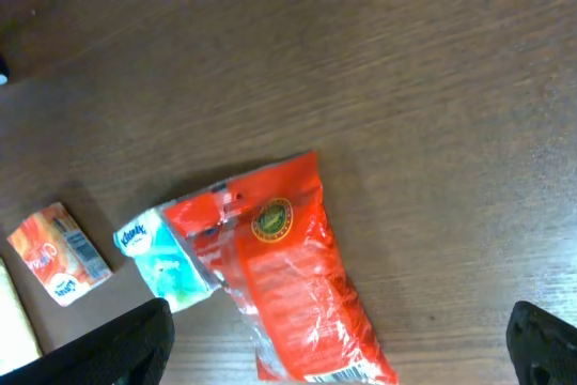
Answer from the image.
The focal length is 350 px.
- Using pixel coordinates with the origin at the top-left corner, does the green-and-white Kleenex tissue pack have a larger x value than the orange snack packet at pixel (53, 246)? Return JSON.
- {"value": "yes"}
- Do you agree or disagree: the gripper isn't to the right of the green-and-white Kleenex tissue pack in the wrist camera image. Return JSON.
- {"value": "disagree"}
- If a robot used the red snack packet at pixel (252, 224)'s position as its estimate of where the orange snack packet at pixel (53, 246) is, which way would that estimate be off in the image, right or left? Return JSON.
- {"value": "right"}
